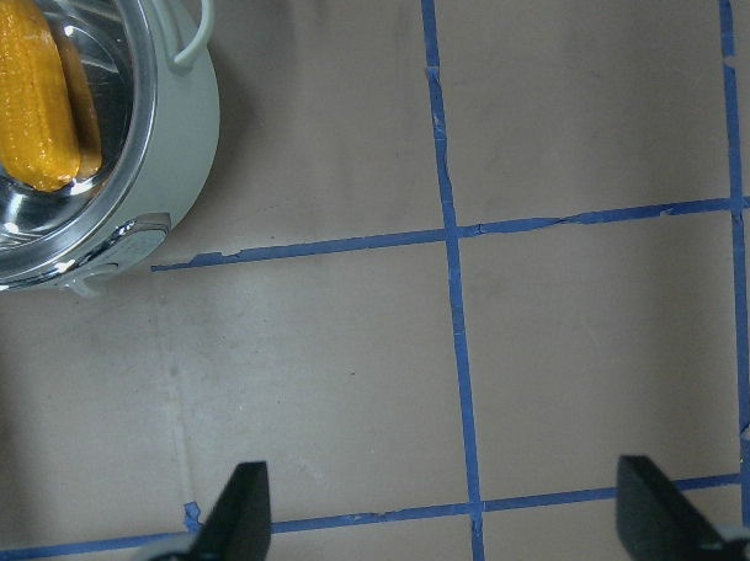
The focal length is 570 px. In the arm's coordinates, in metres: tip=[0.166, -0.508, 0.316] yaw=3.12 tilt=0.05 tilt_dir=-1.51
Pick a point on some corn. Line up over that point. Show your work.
Corn: at (40, 148)
Where the gripper would land: (414, 320)
Offset right in the image ≈ -0.247 m
Offset up in the image ≈ 0.132 m
Image right, in the arm's axes = (cos(yaw), sin(yaw)) = (cos(3.12), sin(3.12)) = (-1.000, 0.022)
Image up, in the arm's axes = (-sin(yaw), cos(yaw)) = (-0.022, -1.000)
Move = offset right · image right + offset up · image up = -0.247 · (-1.000, 0.022) + 0.132 · (-0.022, -1.000) = (0.244, -0.137) m
New position = tip + move = (0.166, -0.508) + (0.244, -0.137) = (0.410, -0.645) m
Length of the move = √(0.244² + (-0.137)²) = 0.280 m
Lined up before moving (within 0.02 m)? 0.280 ≥ 0.02, so no
